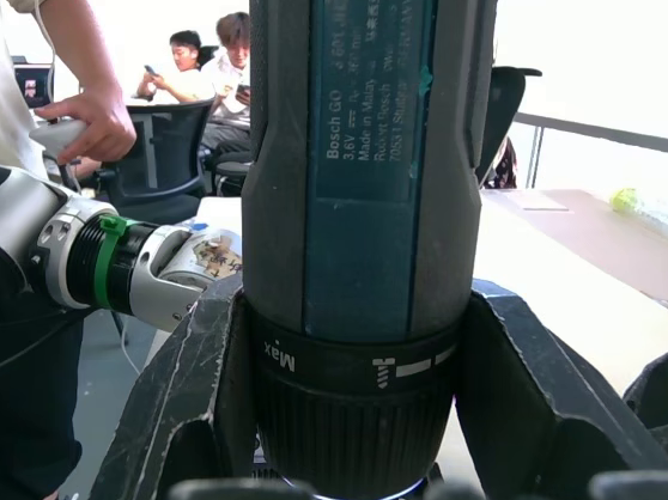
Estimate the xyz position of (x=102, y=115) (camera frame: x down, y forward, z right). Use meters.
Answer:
(-0.179, 0.607, -0.308)

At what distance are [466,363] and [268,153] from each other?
0.160 ft

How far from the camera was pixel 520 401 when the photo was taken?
0.064m

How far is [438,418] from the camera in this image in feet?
0.270

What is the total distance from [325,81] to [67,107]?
67.0 cm

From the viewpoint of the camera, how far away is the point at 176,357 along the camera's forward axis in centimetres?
6.5

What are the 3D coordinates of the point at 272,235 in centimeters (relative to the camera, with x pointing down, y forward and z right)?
(-0.2, 6.7, -0.9)

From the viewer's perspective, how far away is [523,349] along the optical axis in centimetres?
6.5

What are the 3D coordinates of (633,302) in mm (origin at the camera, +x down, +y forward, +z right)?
(45, 420, 264)

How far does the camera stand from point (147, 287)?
0.855ft

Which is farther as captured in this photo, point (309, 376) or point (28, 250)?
point (28, 250)

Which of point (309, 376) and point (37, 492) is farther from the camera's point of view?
point (37, 492)

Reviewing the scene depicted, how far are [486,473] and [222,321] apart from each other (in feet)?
0.159

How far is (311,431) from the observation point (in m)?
0.077

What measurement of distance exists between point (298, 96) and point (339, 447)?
0.181 ft

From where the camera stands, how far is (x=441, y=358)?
0.075 metres

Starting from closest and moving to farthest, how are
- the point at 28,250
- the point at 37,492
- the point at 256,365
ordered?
the point at 256,365 → the point at 28,250 → the point at 37,492

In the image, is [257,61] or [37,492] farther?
[37,492]

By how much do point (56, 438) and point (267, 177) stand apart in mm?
936

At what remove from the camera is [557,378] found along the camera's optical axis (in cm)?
6.1

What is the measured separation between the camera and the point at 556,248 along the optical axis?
21.33 inches

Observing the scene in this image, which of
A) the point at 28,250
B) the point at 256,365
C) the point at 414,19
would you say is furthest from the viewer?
the point at 28,250

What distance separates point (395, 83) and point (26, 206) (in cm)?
28.3
